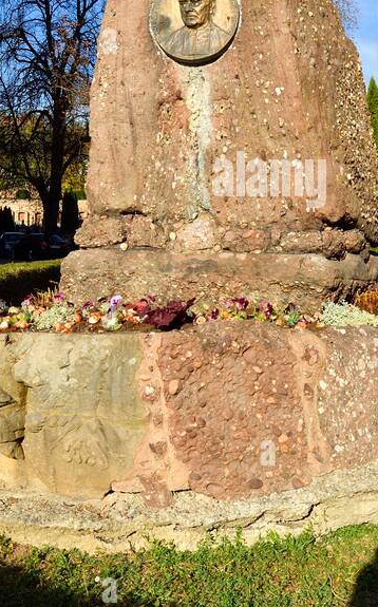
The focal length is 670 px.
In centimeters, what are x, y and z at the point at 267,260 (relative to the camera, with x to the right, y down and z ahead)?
(58, -32, 483)

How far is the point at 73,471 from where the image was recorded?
12.8ft

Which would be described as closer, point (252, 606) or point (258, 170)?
point (252, 606)

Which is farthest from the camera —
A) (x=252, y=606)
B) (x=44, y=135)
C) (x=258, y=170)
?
(x=44, y=135)

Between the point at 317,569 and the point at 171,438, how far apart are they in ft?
3.31

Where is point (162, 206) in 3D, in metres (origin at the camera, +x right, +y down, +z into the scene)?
(-0.19, -0.75, 5.14)

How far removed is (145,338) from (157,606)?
1.28 meters

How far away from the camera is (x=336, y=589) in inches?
136

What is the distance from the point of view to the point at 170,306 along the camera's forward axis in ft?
13.8

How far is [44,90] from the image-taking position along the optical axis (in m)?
23.3

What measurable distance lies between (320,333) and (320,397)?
37cm

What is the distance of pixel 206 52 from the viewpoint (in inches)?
189

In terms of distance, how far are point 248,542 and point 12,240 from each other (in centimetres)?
2841

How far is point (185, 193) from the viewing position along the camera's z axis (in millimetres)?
5032

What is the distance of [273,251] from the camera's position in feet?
16.0

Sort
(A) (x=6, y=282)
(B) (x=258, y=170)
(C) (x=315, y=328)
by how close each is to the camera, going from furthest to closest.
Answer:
1. (A) (x=6, y=282)
2. (B) (x=258, y=170)
3. (C) (x=315, y=328)

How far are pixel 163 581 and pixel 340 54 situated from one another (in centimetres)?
422

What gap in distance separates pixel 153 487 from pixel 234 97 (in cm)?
272

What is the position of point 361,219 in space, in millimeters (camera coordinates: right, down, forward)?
(1464, -718, 5534)

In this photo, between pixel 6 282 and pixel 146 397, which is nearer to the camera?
pixel 146 397

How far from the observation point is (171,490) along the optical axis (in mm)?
3806

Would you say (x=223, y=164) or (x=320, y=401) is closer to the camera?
(x=320, y=401)

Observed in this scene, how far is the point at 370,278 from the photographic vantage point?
569cm
